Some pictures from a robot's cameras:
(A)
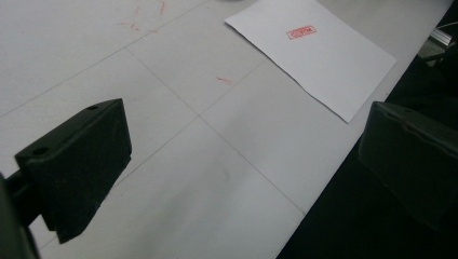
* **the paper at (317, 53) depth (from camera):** 0.235 m
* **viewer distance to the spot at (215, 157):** 0.174 m
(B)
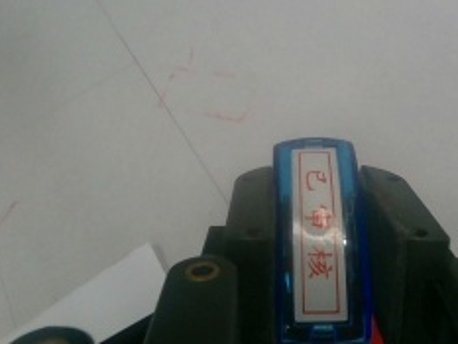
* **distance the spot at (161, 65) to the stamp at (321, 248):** 0.154 m
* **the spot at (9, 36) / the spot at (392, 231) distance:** 0.244 m
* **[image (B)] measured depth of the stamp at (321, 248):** 0.081 m
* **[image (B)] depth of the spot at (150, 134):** 0.194 m
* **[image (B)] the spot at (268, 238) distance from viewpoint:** 0.073 m
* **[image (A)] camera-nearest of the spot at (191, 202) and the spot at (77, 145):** the spot at (77, 145)
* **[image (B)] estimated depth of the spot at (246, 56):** 0.202 m
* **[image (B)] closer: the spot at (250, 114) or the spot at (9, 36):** the spot at (250, 114)
